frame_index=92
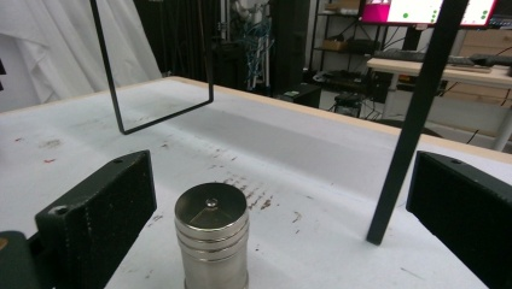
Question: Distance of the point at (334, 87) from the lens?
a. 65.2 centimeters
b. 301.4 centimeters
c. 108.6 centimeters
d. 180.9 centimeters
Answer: b

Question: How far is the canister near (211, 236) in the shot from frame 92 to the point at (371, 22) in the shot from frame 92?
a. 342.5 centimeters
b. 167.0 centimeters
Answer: b

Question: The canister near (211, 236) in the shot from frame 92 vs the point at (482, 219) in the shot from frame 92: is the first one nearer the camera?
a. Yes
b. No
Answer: b

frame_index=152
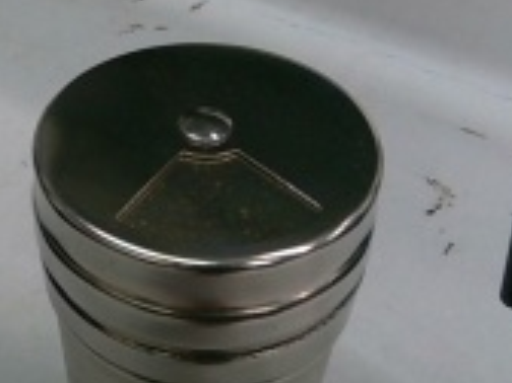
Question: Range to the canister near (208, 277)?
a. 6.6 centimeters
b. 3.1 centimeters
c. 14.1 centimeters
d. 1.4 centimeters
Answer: a

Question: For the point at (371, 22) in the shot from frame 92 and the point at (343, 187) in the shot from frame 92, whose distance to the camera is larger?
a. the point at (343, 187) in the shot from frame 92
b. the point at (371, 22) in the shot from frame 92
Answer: b

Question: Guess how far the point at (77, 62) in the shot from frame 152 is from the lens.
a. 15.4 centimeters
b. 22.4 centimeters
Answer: b

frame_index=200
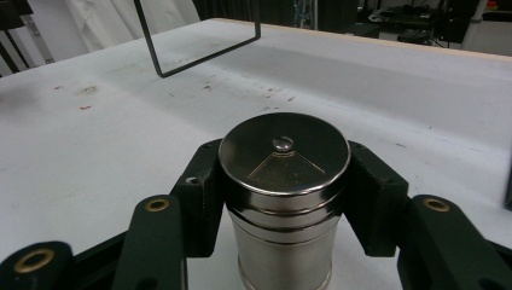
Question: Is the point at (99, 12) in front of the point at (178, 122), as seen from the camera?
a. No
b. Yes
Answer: a

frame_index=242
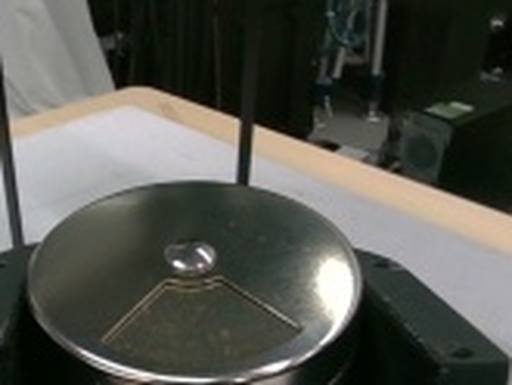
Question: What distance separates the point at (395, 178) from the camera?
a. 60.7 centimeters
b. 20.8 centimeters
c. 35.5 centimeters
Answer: a

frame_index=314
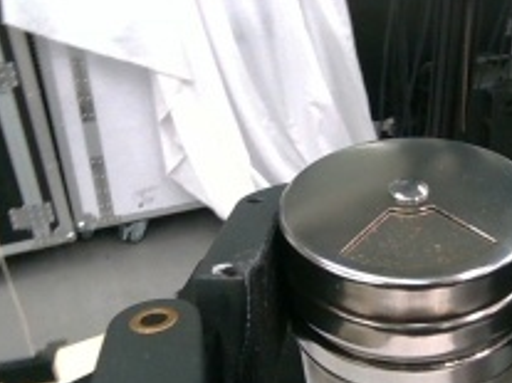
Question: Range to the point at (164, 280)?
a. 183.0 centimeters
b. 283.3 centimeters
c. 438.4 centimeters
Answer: a

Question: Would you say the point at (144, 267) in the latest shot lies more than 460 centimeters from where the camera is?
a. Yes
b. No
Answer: b

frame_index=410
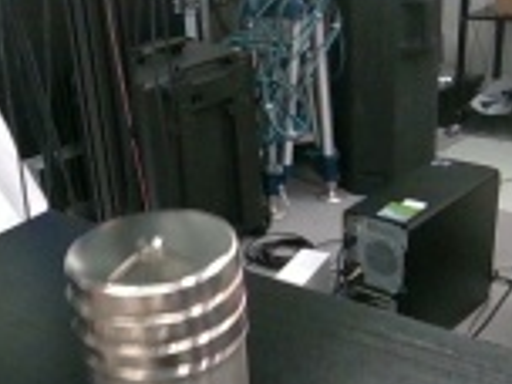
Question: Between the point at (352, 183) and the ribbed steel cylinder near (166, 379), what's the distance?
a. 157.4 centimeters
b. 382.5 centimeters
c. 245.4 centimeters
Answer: c

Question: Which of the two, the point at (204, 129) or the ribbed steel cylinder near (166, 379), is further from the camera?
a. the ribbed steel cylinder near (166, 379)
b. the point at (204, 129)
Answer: b

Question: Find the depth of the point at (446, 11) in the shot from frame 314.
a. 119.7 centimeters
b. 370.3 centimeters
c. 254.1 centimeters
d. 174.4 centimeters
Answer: a

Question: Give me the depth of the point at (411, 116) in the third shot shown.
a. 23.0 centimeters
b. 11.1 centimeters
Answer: a

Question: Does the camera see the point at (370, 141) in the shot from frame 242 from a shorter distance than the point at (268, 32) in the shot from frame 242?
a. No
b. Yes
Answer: a

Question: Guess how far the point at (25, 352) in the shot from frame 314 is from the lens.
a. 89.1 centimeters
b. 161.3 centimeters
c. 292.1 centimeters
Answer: b

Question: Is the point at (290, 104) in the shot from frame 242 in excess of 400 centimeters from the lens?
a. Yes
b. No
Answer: b

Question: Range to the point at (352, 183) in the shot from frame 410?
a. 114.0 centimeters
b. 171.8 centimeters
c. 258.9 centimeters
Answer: c

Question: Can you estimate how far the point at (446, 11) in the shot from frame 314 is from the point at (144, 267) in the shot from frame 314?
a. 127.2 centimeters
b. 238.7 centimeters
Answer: a

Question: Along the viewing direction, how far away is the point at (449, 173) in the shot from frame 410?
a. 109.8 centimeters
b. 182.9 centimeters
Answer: b

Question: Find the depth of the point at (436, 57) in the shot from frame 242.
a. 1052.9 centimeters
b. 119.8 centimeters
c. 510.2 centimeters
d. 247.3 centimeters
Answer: d

